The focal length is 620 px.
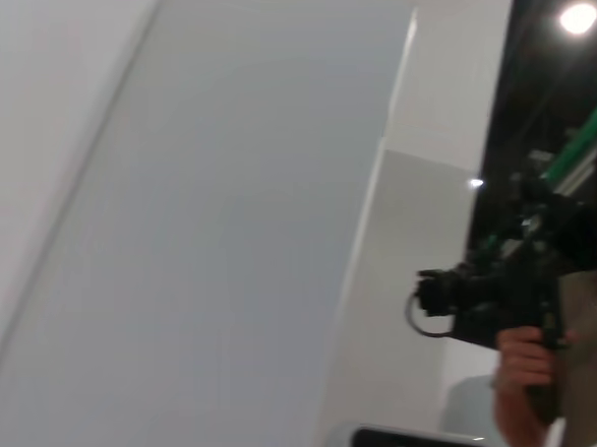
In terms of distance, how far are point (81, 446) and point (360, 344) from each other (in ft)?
3.362

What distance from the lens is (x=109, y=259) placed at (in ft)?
2.581

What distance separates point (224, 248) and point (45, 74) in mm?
291

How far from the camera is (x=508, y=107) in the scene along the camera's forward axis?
4.072 m

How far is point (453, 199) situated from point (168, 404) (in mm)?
1335

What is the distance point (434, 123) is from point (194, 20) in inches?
48.71

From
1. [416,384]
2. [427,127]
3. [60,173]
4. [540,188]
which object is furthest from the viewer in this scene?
[427,127]

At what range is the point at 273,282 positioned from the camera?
0.795m

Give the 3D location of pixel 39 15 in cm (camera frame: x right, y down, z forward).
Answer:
(-27.5, -22.1, 67.0)

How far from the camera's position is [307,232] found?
82.4 cm

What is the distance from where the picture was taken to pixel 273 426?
2.411ft

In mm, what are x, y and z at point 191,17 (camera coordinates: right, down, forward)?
(-158, -306, 931)

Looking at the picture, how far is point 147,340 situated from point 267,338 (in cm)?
14.6

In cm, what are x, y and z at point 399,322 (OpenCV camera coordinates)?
(27.6, 27.2, 169.2)

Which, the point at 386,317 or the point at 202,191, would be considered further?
the point at 386,317

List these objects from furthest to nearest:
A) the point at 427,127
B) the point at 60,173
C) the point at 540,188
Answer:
the point at 427,127
the point at 540,188
the point at 60,173

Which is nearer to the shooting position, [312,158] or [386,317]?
[312,158]

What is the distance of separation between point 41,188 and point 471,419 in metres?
2.644

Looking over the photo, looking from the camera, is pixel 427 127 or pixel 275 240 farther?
pixel 427 127

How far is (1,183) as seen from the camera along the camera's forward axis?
0.672m

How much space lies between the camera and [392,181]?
186.9 cm

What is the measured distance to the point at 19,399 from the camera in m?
0.725

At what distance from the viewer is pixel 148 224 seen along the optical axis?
80.7cm
